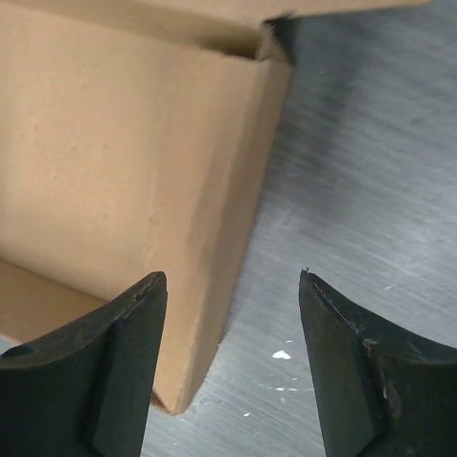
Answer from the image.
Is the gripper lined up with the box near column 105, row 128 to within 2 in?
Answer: No.
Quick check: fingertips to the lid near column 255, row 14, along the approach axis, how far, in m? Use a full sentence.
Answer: Counting only the direction the gripper points, the lid near column 255, row 14 is ahead of the jaw tips by 0.060 m.
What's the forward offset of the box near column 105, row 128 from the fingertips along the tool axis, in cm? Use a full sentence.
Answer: The approach depth from the fingertips to the box near column 105, row 128 is about 10.8 cm.
